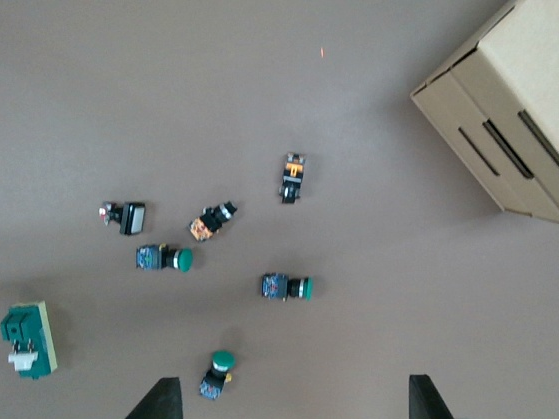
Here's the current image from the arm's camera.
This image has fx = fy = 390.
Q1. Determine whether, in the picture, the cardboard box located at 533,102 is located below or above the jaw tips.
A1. above

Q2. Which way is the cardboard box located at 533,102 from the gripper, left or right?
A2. right

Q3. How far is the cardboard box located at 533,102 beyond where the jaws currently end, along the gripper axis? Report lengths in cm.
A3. ~20.6 cm

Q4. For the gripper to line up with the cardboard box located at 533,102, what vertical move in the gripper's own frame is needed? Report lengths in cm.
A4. 16.4 cm up

